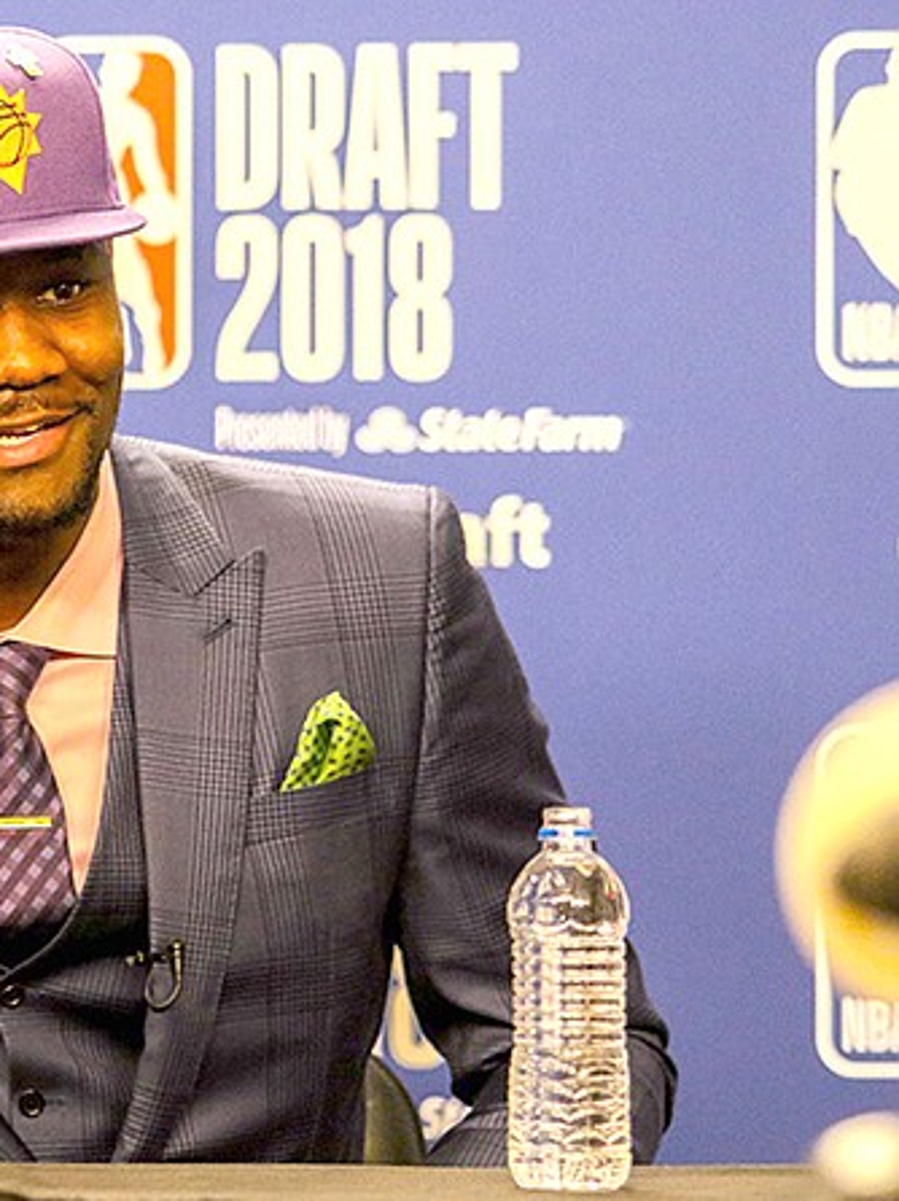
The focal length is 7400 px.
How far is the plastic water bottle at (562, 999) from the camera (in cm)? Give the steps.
Opposite edges: (570, 807), (570, 1192)
Real size ≈ 20.2 cm
Apparent size = 1192 - 807 = 385 px
Distance = focal length · real size / apparent size = 7400 · 20.2 / 385 = 388.3 cm
